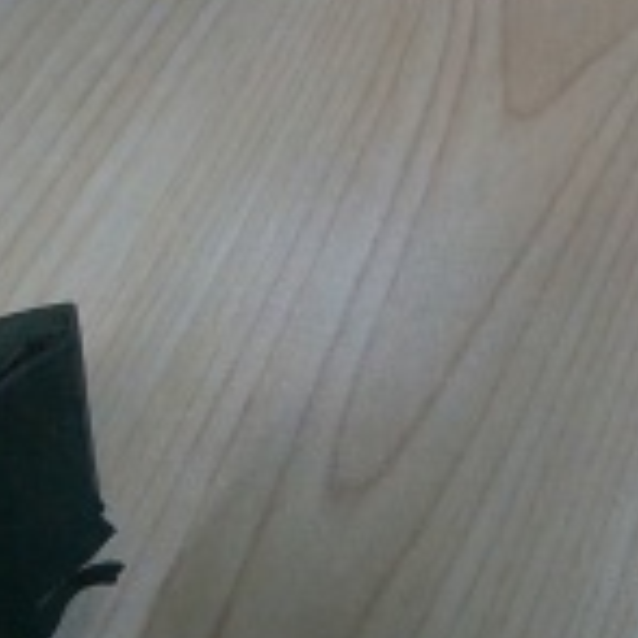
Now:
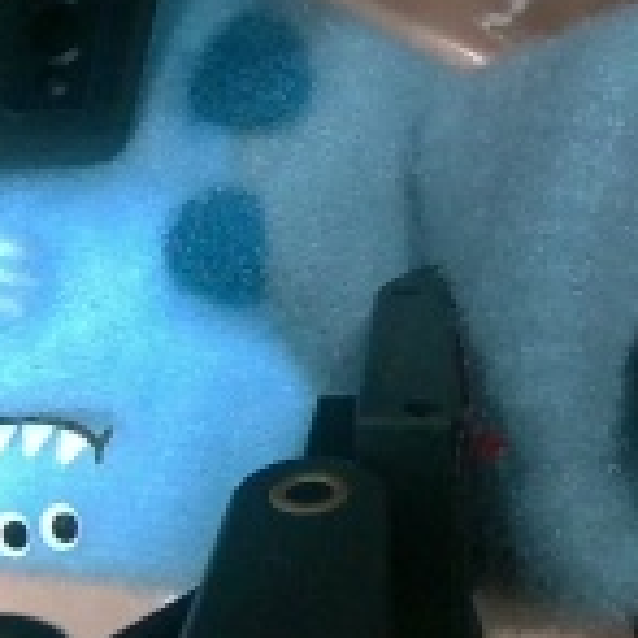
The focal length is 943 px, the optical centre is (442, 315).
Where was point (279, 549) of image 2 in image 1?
on the gripper
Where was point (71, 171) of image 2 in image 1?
moved
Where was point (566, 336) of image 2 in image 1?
moved
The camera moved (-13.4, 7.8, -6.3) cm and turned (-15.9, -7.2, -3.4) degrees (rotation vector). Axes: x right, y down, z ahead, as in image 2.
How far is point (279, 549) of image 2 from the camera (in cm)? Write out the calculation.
In image 1: it moves with the camera, so can't triangulate
Estimated depth: about 6.3 cm
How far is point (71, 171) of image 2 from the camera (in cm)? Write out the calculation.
In image 1: it moved, so can't triangulate
Estimated depth: about 9.7 cm
